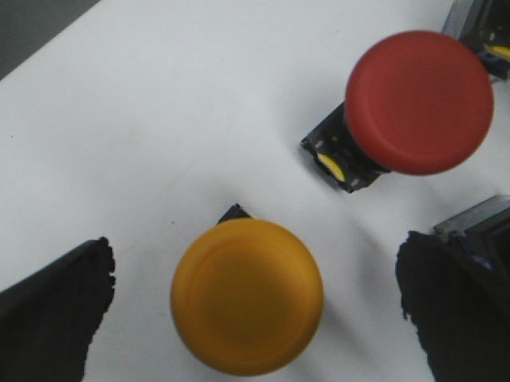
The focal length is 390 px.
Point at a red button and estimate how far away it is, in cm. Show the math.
Position in the image: (420, 101)
Opposite edges: (345, 102), (492, 102)
Apparent span = 492 - 345 = 147 px
Physical span ≈ 3.7 cm
Distance = focal length * physical span / apparent span = 390 * 3.7 / 147 = 9.8 cm
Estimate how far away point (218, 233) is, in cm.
9.8
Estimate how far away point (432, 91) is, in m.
0.101
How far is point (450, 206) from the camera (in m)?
0.174
